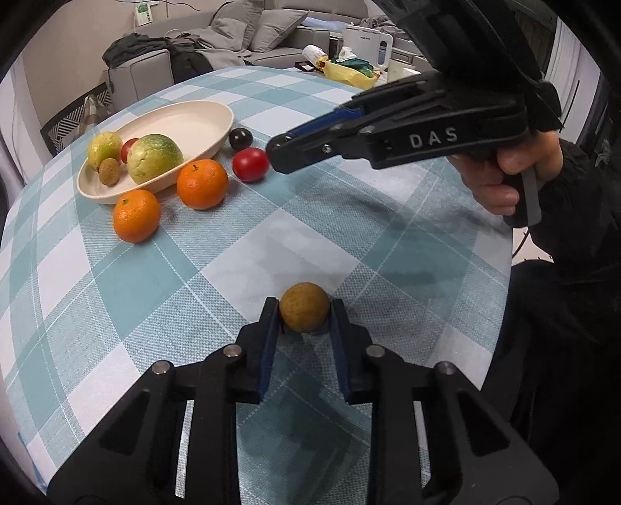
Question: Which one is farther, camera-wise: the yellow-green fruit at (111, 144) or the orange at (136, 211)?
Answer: the yellow-green fruit

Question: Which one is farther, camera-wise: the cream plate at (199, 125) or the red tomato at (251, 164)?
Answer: the cream plate

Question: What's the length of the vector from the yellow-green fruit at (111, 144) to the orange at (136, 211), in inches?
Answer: 5.4 in

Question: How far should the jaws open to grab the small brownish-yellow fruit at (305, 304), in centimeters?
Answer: 2.4 cm

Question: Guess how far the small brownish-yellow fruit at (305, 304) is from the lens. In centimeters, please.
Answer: 11.0 cm

